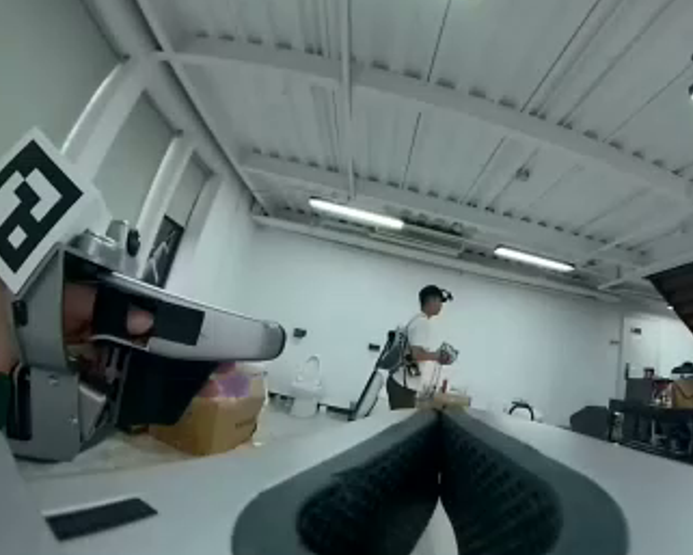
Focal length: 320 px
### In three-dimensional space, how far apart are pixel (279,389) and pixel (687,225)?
around 6.18 meters

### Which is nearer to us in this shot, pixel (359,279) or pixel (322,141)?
pixel (322,141)

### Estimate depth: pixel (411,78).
around 2.14 meters

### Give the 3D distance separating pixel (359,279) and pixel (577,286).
around 3.81 meters

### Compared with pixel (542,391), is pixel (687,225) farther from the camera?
no

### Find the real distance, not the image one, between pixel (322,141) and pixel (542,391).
around 5.21 meters

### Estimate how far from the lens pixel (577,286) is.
around 4.73 meters

